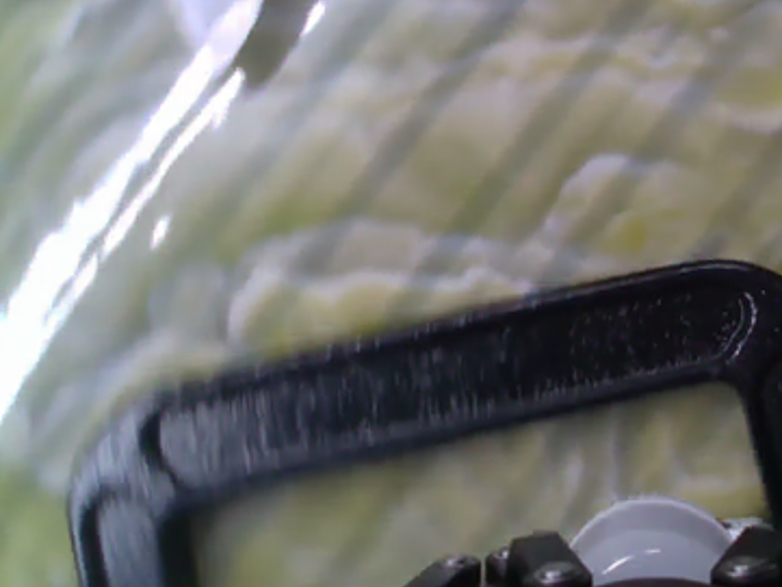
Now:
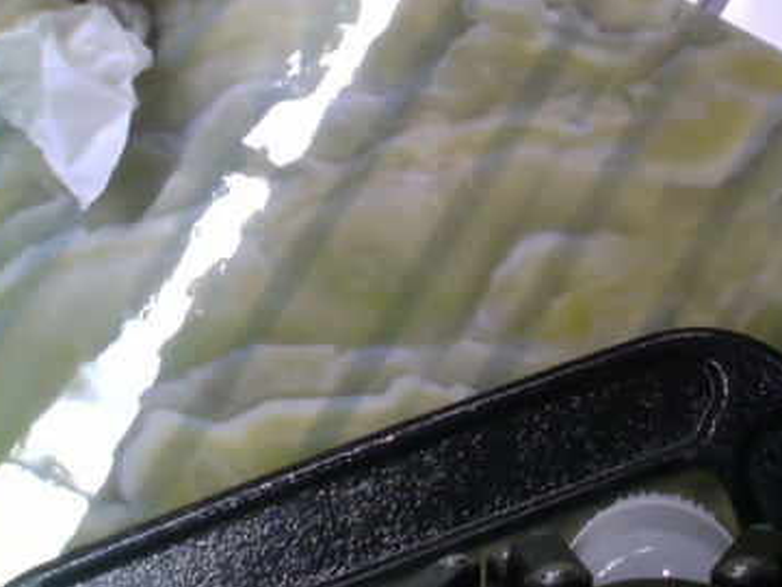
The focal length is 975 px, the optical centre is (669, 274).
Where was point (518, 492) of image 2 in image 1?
[567, 378]
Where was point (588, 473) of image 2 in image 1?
[625, 373]
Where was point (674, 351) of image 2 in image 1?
[713, 279]
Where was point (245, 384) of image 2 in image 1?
[341, 252]
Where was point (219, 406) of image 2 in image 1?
[318, 267]
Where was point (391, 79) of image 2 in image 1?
out of view
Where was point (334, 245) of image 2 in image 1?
[429, 139]
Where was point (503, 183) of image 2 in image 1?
[584, 103]
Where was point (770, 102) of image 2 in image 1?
out of view
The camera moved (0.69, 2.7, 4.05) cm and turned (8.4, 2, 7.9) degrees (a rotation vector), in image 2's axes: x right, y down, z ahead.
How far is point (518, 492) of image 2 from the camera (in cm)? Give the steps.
Match in image 1: (567, 378)
Lens distortion: small
Without the rotation = (567, 378) rotated by (-8.4, -2, -7.9) degrees = (555, 542)
Shift in y = 542 - 492 = 50 px
Pixels from centre = 542 - 274 = 268 px
Depth = (focal length · move down - pixels from centre · move ahead) / shift = (975 · 2.7 - 268 · 4.05) / 50 = (2632.5 - 1085.4) / 50 = 1547.1 / 50 = 30.9 cm
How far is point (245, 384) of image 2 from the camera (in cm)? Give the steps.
Match in image 1: (341, 252)
Lens distortion: small
Without the rotation = (341, 252) rotated by (-8.4, -2, -7.9) degrees = (309, 445)
Shift in x = 309 - 245 = 64 px
Pixels from centre = 309 - 669 = -360 px
Depth = (focal length · move right - pixels from centre · move ahead) / shift = (975 · 0.69 - (-360) · 4.05) / 64 = (672.75 - (-1458)) / 64 = 2130.75 / 64 = 33.3 cm
